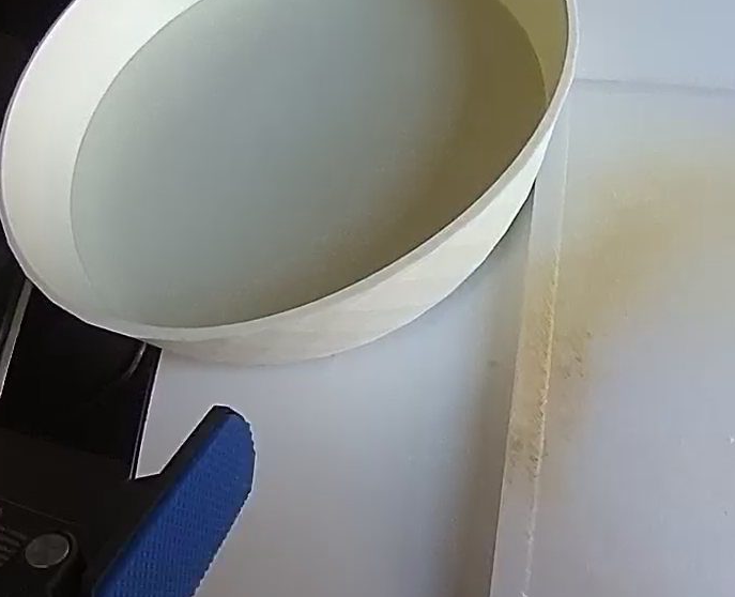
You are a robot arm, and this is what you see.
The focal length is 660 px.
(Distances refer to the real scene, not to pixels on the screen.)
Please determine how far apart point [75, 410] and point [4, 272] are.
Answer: About 107 millimeters
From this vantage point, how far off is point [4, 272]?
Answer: About 354 millimeters
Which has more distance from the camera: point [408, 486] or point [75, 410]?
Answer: Point [75, 410]
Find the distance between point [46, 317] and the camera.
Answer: About 339 millimeters
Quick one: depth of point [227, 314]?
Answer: About 282 millimeters
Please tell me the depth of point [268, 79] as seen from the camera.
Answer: About 336 millimeters
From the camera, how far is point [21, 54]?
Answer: About 384 millimeters
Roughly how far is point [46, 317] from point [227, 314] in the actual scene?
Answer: About 134 millimeters
